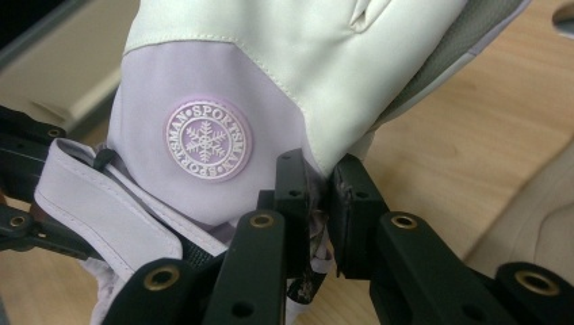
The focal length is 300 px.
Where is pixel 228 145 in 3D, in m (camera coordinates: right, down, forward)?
(-0.019, -0.005, 0.095)

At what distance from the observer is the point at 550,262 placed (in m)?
0.18

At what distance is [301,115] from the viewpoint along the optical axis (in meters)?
0.09

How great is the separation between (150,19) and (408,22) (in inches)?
2.98

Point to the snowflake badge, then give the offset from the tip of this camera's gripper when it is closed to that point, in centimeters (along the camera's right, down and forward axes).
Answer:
(207, 140), offset (-3.4, -1.4, -1.7)

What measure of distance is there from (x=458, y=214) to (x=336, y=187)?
157 mm

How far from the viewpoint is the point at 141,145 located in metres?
0.10

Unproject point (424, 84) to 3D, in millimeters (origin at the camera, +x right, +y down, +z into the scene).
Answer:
(43, -24, 91)

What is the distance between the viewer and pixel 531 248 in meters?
0.18

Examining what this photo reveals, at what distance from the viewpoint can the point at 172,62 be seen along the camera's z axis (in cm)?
8.9

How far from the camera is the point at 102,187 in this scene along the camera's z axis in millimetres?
120

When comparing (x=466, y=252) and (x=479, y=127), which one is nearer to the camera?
(x=466, y=252)

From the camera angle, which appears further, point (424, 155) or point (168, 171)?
point (424, 155)

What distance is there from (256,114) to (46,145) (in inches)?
5.34

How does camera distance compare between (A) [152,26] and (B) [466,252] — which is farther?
(B) [466,252]

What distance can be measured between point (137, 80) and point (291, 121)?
0.05 m

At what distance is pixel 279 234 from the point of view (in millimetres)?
66

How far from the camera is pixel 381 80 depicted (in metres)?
0.08
